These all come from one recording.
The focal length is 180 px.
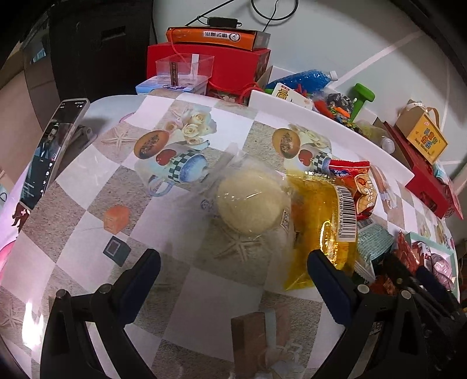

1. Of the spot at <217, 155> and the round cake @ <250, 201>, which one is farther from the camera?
The spot at <217, 155>.
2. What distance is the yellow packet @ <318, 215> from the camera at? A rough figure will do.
Approximately 13 centimeters.
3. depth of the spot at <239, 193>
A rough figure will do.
Approximately 14 centimeters.
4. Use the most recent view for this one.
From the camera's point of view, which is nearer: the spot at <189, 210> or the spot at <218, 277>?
The spot at <218, 277>.
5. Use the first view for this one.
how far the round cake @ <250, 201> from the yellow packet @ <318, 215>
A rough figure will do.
Approximately 5 centimeters.
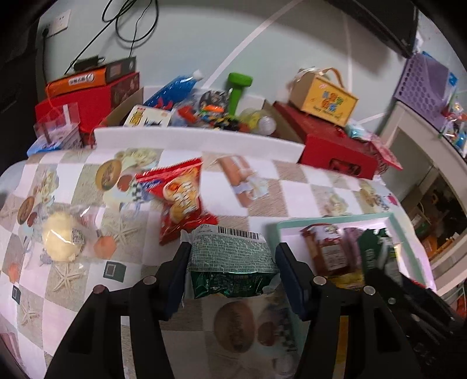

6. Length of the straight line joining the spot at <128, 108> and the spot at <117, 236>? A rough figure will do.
Approximately 38 centimeters.
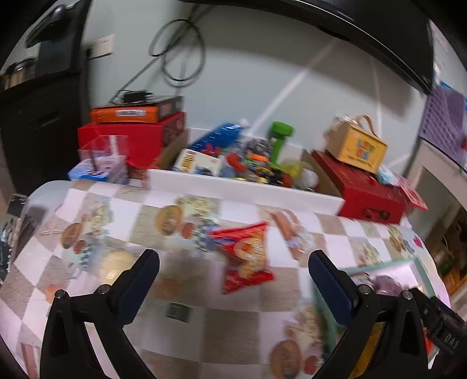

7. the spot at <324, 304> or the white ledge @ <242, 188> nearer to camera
The spot at <324, 304>.
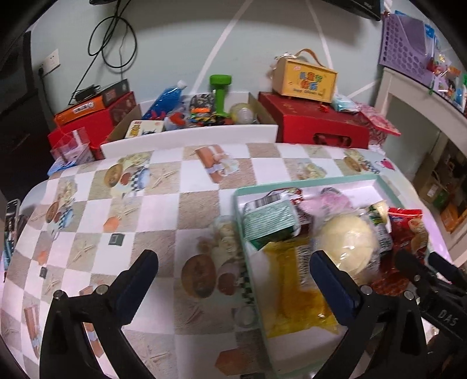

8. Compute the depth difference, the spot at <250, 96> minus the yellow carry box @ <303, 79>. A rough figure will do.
Approximately 10 centimeters.
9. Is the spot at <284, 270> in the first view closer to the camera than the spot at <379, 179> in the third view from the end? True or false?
True.
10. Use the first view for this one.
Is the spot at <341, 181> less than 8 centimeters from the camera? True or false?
False.
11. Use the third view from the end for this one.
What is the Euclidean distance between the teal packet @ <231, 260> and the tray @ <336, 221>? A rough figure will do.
Approximately 20 centimeters.
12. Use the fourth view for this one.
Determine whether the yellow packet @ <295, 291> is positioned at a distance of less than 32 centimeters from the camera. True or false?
True.
